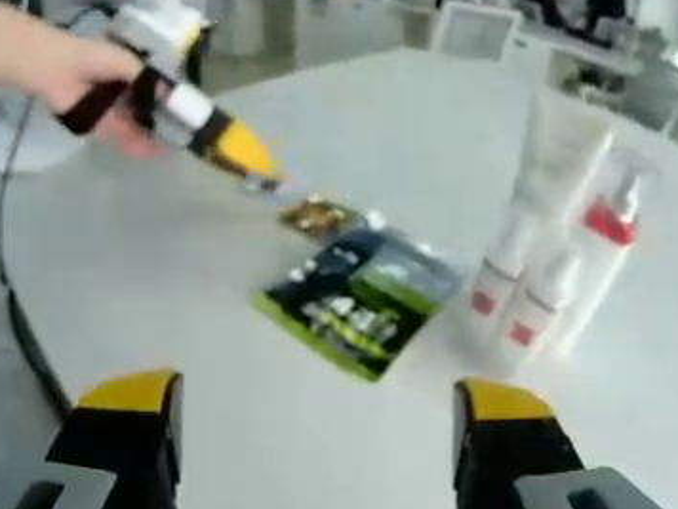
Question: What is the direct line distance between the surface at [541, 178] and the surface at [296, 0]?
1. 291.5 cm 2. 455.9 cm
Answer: 1

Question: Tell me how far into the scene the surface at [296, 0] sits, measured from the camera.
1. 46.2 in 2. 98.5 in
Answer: 2

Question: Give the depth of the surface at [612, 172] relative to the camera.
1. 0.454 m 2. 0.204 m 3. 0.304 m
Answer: 2

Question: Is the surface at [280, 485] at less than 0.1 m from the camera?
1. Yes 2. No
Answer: 2

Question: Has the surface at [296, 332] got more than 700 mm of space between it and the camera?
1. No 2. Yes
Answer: 1

